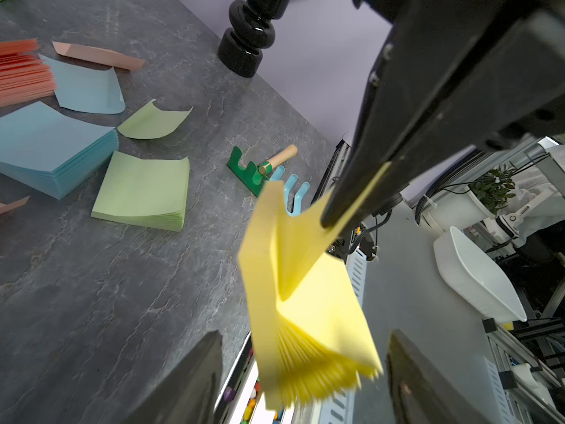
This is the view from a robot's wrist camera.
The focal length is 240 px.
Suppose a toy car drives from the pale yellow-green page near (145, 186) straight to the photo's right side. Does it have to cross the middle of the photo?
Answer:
Yes
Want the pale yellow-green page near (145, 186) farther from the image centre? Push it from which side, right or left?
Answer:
Right
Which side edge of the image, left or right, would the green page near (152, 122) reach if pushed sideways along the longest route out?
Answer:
Right
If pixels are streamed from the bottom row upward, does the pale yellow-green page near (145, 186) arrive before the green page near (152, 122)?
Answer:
Yes
